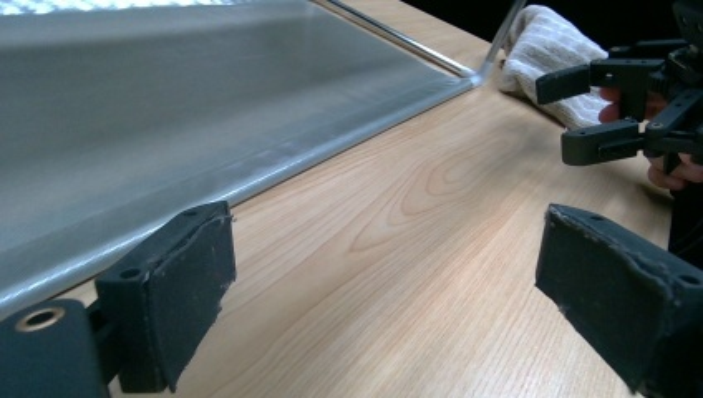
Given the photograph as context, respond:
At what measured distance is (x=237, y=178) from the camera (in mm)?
200

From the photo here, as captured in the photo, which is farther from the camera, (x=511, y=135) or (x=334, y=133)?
(x=511, y=135)

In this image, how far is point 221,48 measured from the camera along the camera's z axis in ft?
1.036

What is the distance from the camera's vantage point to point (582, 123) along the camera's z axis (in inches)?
14.04

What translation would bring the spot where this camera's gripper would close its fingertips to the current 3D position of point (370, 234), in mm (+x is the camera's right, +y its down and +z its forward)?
(0, 11, 79)

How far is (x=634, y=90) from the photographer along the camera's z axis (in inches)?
10.56

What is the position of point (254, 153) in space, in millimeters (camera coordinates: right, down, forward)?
(-59, -28, 219)

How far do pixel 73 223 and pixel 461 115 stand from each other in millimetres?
298

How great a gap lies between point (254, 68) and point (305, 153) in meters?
0.120

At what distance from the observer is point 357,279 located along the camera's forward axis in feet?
0.554

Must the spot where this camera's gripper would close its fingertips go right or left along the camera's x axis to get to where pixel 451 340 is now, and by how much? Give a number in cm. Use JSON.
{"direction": "right", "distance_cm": 3.4}

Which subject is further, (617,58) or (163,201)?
(617,58)

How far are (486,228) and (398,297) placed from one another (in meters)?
0.085

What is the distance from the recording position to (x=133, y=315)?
0.060 meters

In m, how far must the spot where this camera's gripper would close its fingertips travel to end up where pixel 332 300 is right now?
0.060

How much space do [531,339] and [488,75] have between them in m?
0.348

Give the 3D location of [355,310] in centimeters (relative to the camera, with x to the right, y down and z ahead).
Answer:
(0.2, 4.8, 15.6)

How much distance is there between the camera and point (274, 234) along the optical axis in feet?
0.581

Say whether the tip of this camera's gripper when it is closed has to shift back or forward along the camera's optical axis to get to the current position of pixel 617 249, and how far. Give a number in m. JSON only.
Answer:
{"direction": "back", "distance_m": 0.045}

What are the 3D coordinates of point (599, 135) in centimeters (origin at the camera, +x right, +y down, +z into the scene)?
(15.1, -3.9, 21.8)

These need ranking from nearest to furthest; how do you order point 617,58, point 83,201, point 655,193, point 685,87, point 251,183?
1. point 83,201
2. point 251,183
3. point 685,87
4. point 617,58
5. point 655,193

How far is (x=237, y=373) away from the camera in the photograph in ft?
0.417

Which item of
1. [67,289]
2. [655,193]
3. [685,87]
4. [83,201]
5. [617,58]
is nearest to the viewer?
[67,289]

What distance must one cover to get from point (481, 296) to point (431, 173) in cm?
9.7

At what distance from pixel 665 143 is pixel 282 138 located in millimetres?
230

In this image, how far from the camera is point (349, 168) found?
0.231 m

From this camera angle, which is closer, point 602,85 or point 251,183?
point 251,183
